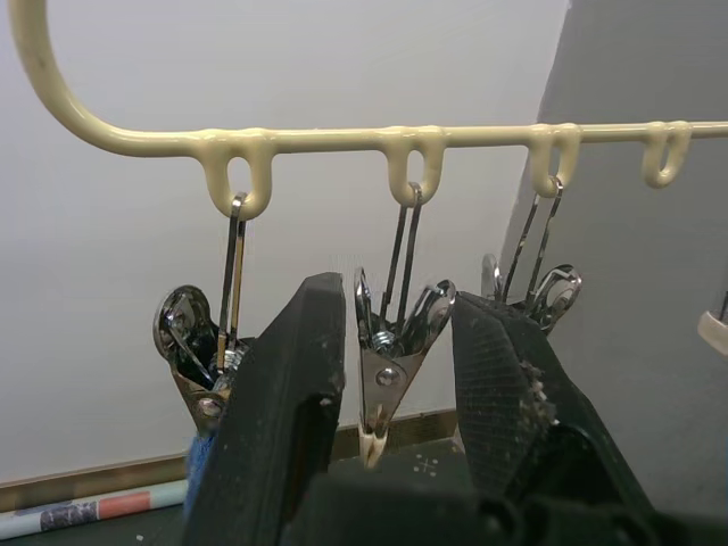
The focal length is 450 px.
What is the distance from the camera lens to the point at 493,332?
0.082 meters

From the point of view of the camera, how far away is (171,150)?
102 mm

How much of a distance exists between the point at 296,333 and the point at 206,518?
0.100ft

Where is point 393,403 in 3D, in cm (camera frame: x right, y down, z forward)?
(1.0, 4.4, 15.0)

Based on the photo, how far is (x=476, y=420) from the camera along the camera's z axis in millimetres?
80

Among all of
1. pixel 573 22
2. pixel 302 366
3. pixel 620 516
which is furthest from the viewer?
pixel 573 22

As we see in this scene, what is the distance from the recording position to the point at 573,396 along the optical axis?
67 millimetres

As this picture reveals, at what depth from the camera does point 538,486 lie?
0.063 meters

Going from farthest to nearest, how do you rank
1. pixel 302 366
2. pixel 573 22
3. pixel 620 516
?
pixel 573 22, pixel 302 366, pixel 620 516

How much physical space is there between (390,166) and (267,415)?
80 mm

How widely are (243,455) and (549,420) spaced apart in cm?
4.2

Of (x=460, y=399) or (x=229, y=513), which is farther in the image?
(x=460, y=399)

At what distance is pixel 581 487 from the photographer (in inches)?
2.45

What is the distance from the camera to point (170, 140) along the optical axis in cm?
10.1

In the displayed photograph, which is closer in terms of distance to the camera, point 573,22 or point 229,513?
point 229,513

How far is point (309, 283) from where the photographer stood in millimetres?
95

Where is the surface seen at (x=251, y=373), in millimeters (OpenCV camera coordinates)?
(-17, 16, 69)

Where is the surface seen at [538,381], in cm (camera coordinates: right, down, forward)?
(2.7, 1.7, 6.9)

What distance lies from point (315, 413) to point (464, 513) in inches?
0.94

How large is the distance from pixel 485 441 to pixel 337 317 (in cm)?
3.3

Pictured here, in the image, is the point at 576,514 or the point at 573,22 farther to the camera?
the point at 573,22

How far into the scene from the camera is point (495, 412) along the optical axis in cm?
7.4
